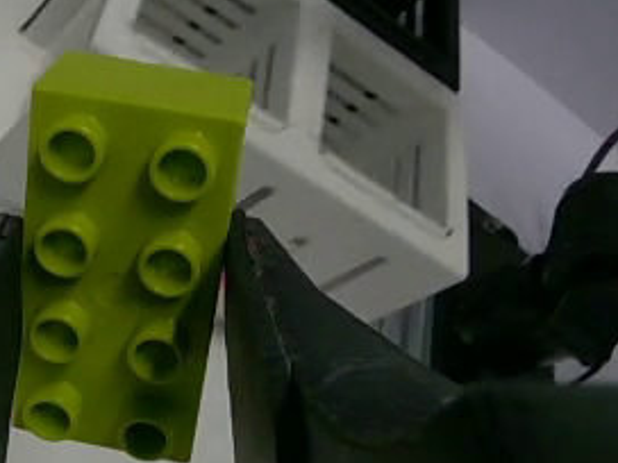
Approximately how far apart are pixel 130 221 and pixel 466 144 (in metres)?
0.583

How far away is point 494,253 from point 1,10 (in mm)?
369

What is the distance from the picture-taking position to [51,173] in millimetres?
126

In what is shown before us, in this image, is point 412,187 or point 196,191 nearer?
point 196,191

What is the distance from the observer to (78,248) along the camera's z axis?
0.133 meters

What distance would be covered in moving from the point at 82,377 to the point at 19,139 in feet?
0.745

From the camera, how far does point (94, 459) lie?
386 mm

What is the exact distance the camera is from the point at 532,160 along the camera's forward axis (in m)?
0.754

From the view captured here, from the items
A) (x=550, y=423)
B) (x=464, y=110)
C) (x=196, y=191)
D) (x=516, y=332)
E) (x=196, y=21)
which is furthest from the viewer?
(x=464, y=110)

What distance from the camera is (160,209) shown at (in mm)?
131

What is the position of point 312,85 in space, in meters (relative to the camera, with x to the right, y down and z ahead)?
(0.001, -0.061, 0.373)

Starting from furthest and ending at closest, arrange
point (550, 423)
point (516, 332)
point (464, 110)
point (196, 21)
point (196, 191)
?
1. point (464, 110)
2. point (516, 332)
3. point (196, 21)
4. point (196, 191)
5. point (550, 423)

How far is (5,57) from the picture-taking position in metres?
0.434

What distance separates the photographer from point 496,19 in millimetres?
759

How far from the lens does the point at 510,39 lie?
77.5 centimetres

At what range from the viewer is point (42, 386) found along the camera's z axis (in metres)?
0.143

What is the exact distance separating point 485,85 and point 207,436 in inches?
16.98

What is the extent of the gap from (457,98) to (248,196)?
0.461 feet

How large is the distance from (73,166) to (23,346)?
0.102 ft

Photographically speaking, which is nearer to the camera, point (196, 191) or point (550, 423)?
point (550, 423)

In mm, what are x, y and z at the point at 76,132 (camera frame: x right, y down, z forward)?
(-34, -14, 126)

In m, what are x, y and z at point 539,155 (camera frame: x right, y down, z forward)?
(0.185, -0.064, 0.764)
